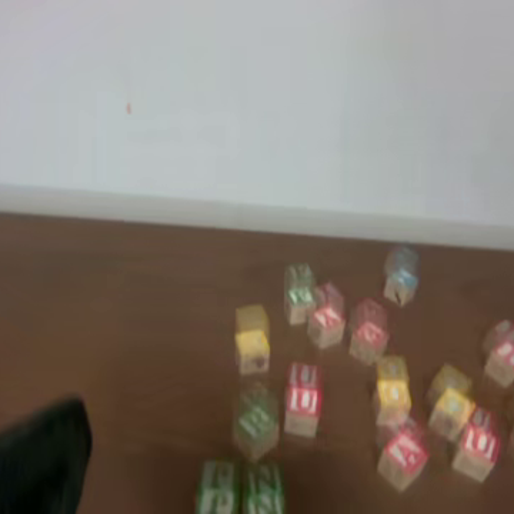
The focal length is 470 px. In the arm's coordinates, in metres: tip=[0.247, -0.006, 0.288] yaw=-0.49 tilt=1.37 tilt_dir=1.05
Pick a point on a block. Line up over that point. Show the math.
Block: at (369, 319)
Going straight down, the gripper lands: below the picture
Error right in the picture ≈ 0.098 m
Error up in the picture ≈ 0.304 m
Picture right, in the arm's axes = (cos(yaw), sin(yaw)) = (cos(-0.49), sin(-0.49)) = (0.882, -0.471)
Picture up, in the arm's axes = (-sin(yaw), cos(yaw)) = (0.471, 0.882)
Move = error right * picture right + error up * picture up = 0.098 * (0.882, -0.471) + 0.304 * (0.471, 0.882) = (0.230, 0.222) m
New position = tip + move = (0.247, -0.006) + (0.230, 0.222) = (0.477, 0.216) m
Distance to move = sqrt(0.230^2 + 0.222^2) = 0.320 m
Already lined up (within 0.02 m)? 0.320 >= 0.02, so no
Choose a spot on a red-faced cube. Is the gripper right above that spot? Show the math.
Red-faced cube: at (504, 366)
Going straight down, the gripper lands: below the picture
Error right in the picture ≈ 0.241 m
Error up in the picture ≈ 0.260 m
Picture right, in the arm's axes = (cos(yaw), sin(yaw)) = (cos(-0.49), sin(-0.49)) = (0.882, -0.471)
Picture up, in the arm's axes = (-sin(yaw), cos(yaw)) = (0.471, 0.882)
Move = error right * picture right + error up * picture up = 0.241 * (0.882, -0.471) + 0.260 * (0.471, 0.882) = (0.335, 0.116) m
New position = tip + move = (0.247, -0.006) + (0.335, 0.116) = (0.582, 0.110) m
Distance to move = sqrt(0.335^2 + 0.116^2) = 0.355 m
Lined up (within 0.02 m)? 0.355 >= 0.02, so no
